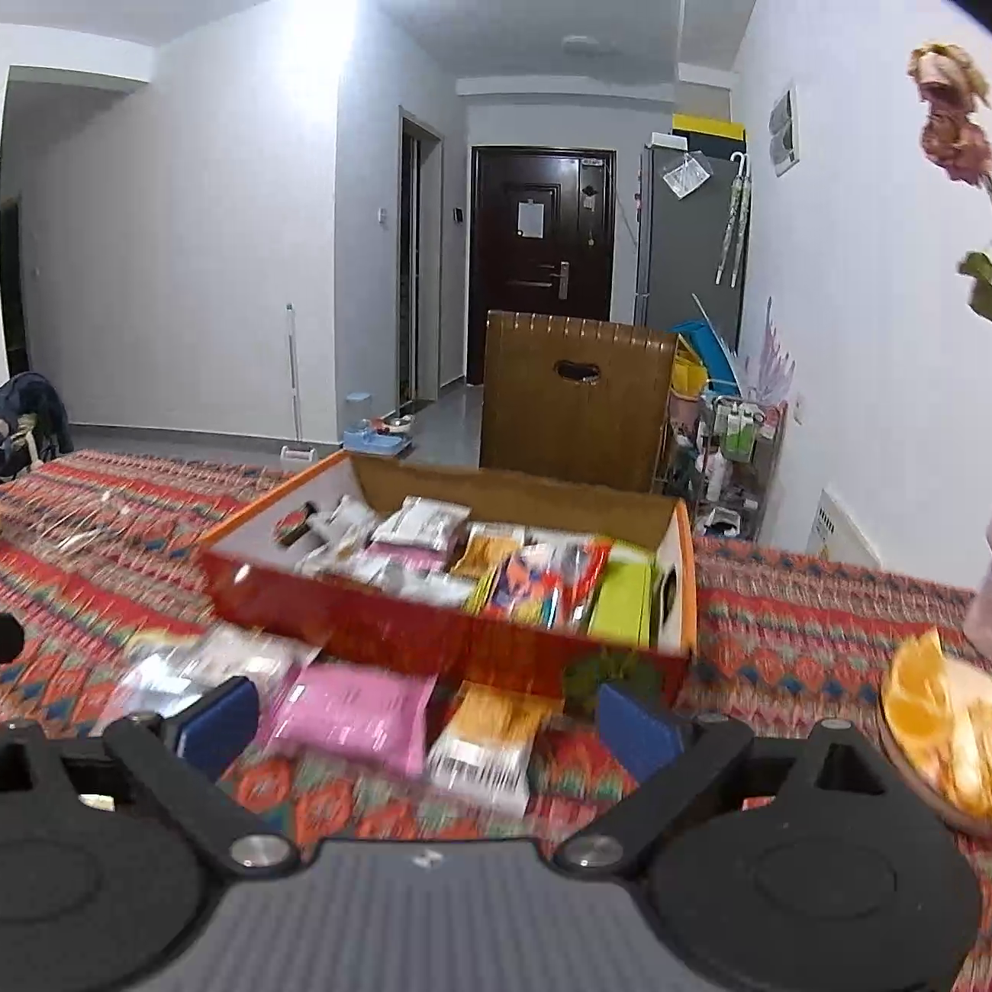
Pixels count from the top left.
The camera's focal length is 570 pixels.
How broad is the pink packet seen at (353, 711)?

83mm

